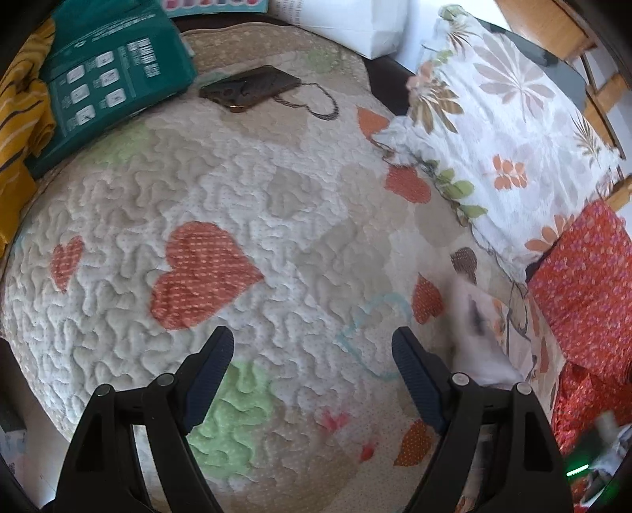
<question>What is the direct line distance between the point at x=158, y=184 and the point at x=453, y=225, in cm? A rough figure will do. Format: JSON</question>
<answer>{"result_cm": 41}</answer>
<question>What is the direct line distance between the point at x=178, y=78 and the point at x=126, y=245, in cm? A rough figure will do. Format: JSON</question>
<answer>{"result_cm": 21}</answer>
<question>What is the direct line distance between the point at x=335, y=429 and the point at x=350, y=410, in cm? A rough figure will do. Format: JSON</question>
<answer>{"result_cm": 2}</answer>
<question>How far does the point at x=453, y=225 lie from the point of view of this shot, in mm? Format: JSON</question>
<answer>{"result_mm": 348}</answer>
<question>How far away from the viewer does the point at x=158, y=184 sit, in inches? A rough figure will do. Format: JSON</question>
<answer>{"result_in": 7}</answer>
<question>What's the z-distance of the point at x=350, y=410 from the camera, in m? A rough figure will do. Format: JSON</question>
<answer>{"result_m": 0.18}</answer>
